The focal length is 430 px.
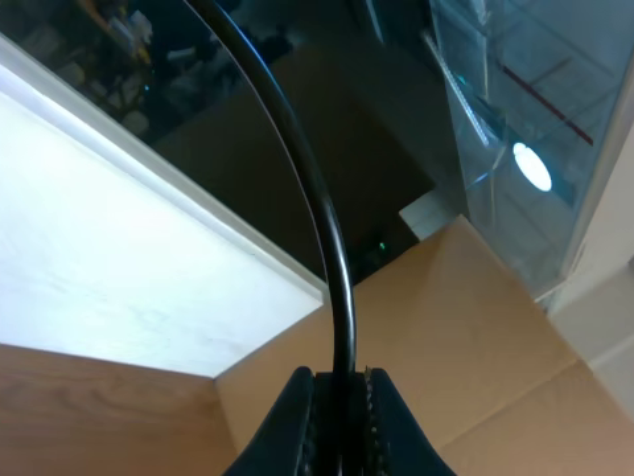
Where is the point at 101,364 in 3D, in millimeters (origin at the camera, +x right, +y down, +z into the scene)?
(-405, 238, 828)

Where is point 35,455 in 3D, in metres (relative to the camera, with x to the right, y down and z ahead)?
(-0.392, 0.303, 0.617)

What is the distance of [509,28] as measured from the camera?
1141mm

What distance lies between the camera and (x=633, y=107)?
1.019m

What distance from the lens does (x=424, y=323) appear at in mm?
981

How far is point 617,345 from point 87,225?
116.45 inches

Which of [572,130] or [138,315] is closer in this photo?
[138,315]

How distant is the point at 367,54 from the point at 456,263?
0.568 metres

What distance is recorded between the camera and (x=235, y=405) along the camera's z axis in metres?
1.098

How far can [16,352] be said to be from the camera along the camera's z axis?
27.21 inches

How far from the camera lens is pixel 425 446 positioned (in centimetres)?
6.1

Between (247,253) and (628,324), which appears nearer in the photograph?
(247,253)

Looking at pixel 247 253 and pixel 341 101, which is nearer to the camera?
pixel 247 253

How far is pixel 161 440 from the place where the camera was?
84.3 cm

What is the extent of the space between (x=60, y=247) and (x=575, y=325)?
291.4cm

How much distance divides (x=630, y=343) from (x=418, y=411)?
2313 mm

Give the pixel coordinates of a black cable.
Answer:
(328,251)

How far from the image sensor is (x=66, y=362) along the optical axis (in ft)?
2.497
